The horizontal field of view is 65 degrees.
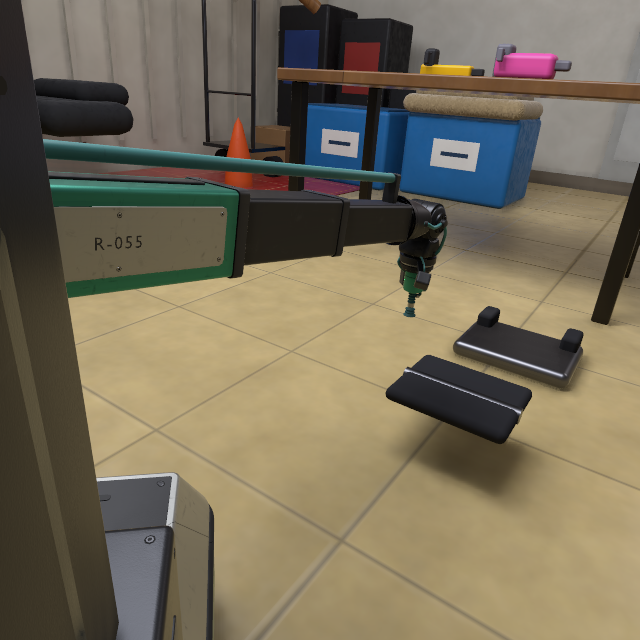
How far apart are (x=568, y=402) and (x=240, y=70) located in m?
4.707

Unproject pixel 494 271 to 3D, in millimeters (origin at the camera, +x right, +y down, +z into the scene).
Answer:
(815, -226, 2360)

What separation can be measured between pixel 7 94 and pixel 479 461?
1141 mm

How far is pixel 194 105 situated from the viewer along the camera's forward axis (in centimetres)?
462.4

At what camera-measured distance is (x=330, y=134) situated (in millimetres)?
4176

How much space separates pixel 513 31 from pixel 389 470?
5094mm

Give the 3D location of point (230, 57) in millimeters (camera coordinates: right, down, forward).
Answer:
(-851, -2497, 4808)

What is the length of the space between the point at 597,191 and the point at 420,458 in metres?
4.632

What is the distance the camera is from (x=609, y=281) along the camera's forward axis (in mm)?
1800

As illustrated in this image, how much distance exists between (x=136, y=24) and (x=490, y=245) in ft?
10.699

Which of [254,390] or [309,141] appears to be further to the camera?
[309,141]

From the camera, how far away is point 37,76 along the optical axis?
11.415ft

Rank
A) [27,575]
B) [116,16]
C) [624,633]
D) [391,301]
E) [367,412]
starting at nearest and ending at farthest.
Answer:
[27,575], [624,633], [367,412], [391,301], [116,16]

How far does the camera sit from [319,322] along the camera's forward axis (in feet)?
5.661

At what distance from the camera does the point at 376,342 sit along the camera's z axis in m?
1.614

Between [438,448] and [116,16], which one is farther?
[116,16]

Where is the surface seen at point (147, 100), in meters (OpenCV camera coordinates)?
(-1.440, -1.833, 4.219)

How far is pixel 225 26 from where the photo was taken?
465.8cm

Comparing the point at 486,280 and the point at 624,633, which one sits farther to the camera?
the point at 486,280

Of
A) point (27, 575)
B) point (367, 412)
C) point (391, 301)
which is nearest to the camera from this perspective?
point (27, 575)

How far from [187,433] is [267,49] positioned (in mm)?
5044

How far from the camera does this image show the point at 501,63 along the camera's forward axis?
189.7 centimetres

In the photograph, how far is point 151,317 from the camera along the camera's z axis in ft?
5.512
